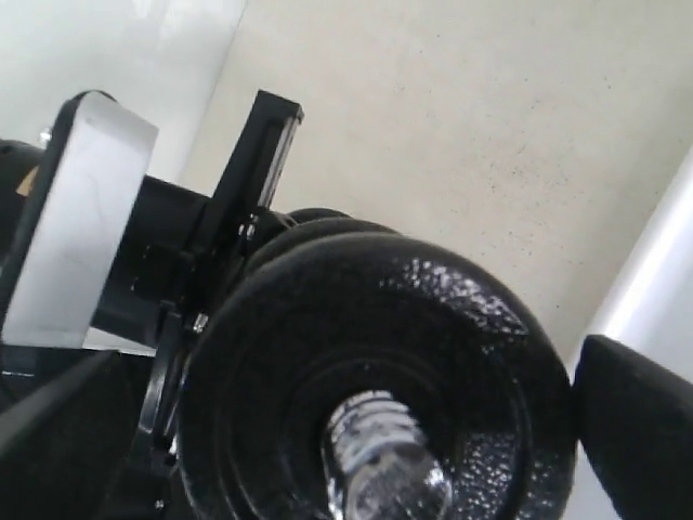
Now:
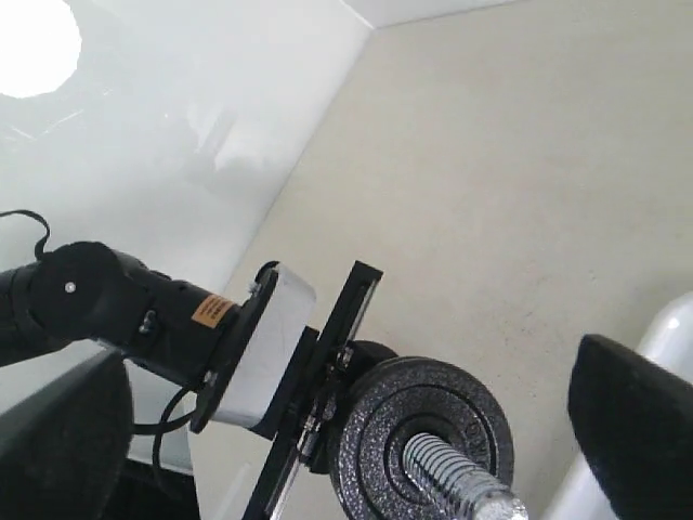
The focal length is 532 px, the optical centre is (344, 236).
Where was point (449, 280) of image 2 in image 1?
[421, 122]
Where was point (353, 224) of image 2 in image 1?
[307, 73]
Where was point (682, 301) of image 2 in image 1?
out of view
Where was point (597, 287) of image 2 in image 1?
[614, 100]
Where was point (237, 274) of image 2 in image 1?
[191, 152]
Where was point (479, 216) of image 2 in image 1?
[455, 33]
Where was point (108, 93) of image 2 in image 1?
out of view
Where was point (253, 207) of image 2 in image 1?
[196, 70]
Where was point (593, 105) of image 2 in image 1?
out of view
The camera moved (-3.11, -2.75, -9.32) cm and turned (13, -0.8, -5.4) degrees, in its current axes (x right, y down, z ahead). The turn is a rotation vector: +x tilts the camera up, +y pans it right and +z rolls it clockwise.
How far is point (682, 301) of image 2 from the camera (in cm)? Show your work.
In image 1: out of view, so can't triangulate
Depth by eye ≈ 30.2 cm
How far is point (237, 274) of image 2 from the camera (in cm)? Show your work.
In image 1: (191, 152)
Lens distortion: small
Without the rotation = (191, 152) rotated by (-13, 0.8, 5.4) degrees = (204, 260)
Disparity in x = 204 − 237 = -33 px
Pixels from centre = 204 − 344 = -140 px
Depth = (focal length × move right − pixels from centre × move ahead) / disparity = (532 × (-3.11) − (-140) × (-9.32)) / (-33) = (-1654.52 − 1304.8) / (-33) = -2959.32 / (-33) = 89.7 cm
